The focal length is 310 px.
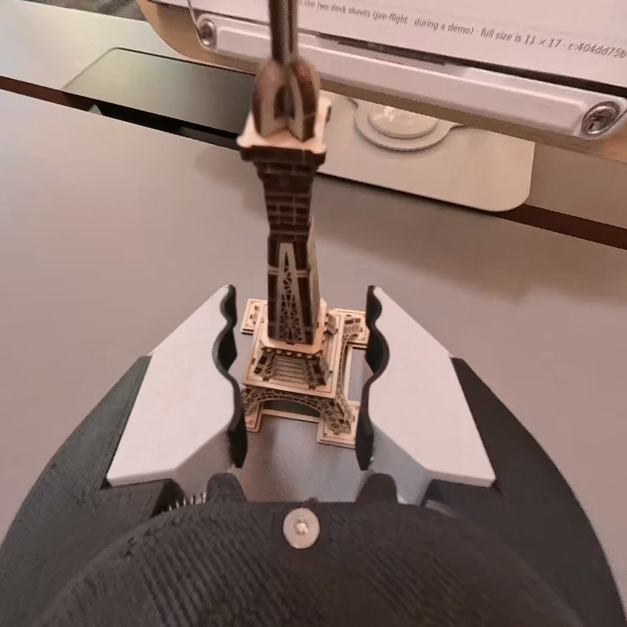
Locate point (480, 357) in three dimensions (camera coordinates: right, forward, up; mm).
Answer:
(103, 195, -28)

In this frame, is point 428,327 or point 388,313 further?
point 428,327

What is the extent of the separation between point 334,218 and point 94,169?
226 mm

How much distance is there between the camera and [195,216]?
0.813 ft

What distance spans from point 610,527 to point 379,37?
264 millimetres

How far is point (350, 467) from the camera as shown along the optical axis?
16.8 cm

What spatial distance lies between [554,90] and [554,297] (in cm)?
12.9

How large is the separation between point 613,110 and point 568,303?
0.396ft

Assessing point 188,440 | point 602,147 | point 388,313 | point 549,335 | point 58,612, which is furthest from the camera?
point 549,335

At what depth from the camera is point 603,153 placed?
0.148m

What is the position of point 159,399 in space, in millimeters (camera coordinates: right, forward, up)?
(-39, 75, -22)

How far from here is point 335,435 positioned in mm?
170

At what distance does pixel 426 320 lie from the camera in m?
0.206

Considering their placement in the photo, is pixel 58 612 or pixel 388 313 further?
pixel 388 313

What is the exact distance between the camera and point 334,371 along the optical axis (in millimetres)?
153

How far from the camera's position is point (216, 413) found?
72 mm

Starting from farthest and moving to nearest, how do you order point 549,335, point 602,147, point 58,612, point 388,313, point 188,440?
1. point 549,335
2. point 602,147
3. point 388,313
4. point 188,440
5. point 58,612

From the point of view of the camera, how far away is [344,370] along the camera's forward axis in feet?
0.596

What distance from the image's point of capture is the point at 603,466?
0.549 ft

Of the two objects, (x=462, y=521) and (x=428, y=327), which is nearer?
(x=462, y=521)

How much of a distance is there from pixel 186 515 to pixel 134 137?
35.3 cm

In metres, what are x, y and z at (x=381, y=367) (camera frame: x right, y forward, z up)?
(0.021, 0.095, -0.017)

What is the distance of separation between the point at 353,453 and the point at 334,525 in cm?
13.0
